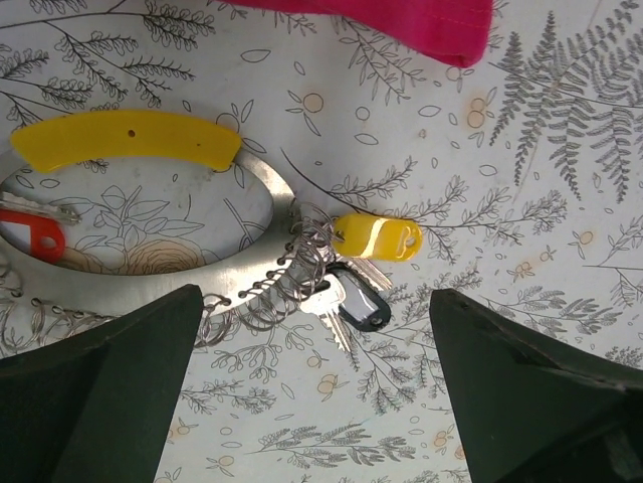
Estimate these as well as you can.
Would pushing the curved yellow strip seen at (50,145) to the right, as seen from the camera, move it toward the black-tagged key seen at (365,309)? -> Yes.
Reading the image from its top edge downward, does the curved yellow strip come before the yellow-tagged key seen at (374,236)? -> Yes.
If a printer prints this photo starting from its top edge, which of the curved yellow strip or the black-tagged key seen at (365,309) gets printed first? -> The curved yellow strip.
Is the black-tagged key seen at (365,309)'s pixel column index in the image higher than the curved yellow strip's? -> Yes.
